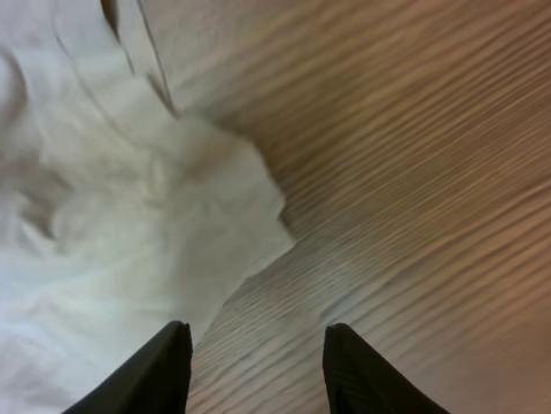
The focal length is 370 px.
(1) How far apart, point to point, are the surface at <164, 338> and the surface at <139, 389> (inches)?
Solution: ~0.8 inches
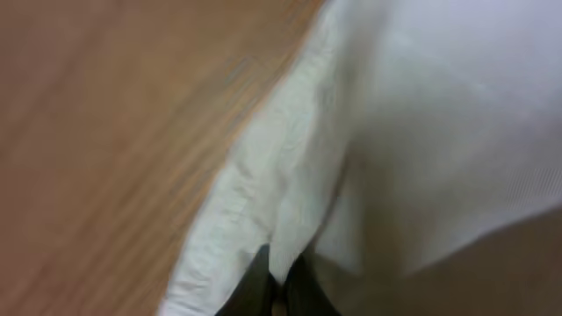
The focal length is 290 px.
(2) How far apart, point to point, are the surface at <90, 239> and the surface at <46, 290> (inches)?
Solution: ~2.0 inches
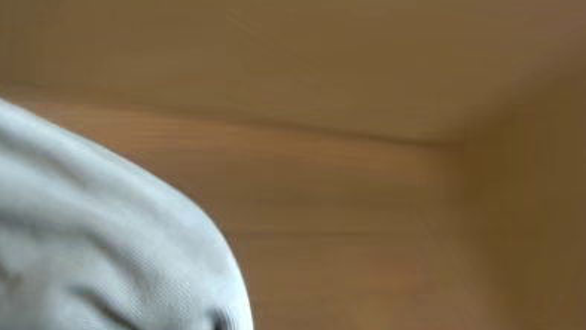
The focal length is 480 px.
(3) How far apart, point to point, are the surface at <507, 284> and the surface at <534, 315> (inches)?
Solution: ~2.5 inches
